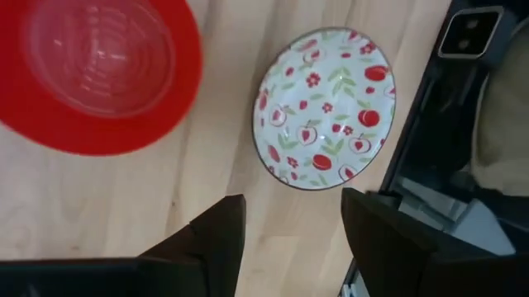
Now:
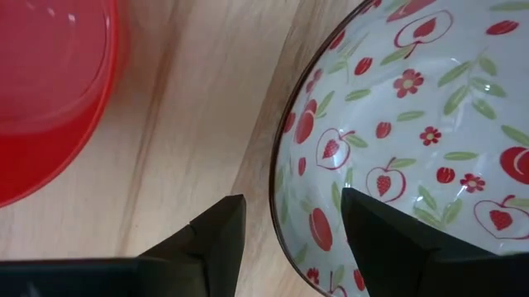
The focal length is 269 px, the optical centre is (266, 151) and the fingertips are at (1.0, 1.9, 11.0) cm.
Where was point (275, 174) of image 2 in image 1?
[253, 125]
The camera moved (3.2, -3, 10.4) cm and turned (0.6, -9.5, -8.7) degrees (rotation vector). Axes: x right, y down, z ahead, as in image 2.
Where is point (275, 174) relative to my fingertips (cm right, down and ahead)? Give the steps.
In image 1: (253, 125)
Lens distortion: small
Without the rotation = (253, 125) rotated by (-0.6, 9.5, 8.7) degrees = (301, 129)
Parallax in y = 129 − 174 = -45 px
Pixels from centre = 129 − 151 = -22 px
Depth = (focal length × move down − pixels from centre × move ahead) / parallax = (269 × (-3) − (-22) × 10.4) / (-45) = (-807 − (-228.8)) / (-45) = -578.2 / (-45) = 12.8 cm
Right of the camera = (x − centre x) × depth / focal length = (275 − 266) × 12.8 / 269 = 0.4 cm
Down from the camera = (y − centre y) × depth / focal length = (174 − 151) × 12.8 / 269 = 1.1 cm
From the fingertips = (right, down, depth) − fingertips = (0.4, 1.1, 12.8) − (1.0, 1.9, 11.0) = (-0.6, -0.8, 1.8) cm
Between the fingers? no
